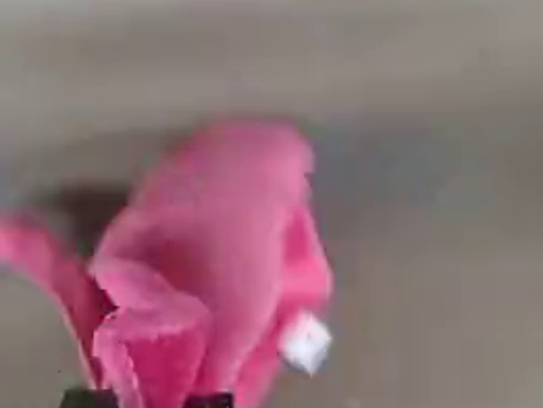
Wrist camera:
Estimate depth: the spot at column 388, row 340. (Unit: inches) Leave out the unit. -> 18.8
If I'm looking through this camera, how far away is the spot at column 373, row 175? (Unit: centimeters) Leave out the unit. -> 44.7
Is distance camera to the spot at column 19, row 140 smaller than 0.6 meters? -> yes
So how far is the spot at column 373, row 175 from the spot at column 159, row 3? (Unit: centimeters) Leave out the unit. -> 14.8
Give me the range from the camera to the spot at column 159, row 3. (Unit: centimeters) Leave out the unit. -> 40.5
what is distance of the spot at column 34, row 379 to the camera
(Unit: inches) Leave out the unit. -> 17.9
